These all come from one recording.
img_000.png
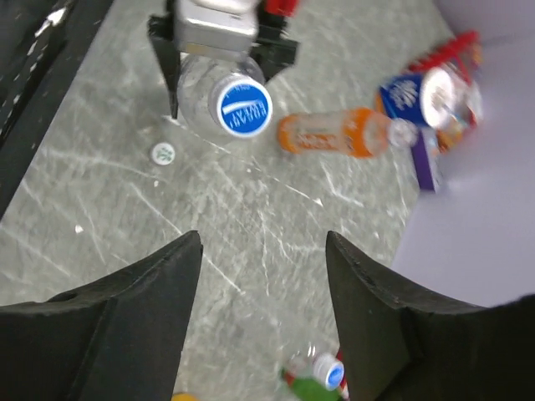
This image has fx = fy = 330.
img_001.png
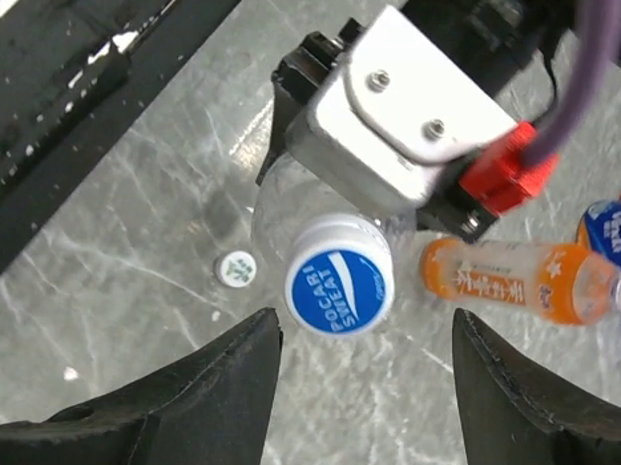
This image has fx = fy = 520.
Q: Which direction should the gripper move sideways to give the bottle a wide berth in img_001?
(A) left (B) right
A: (A)
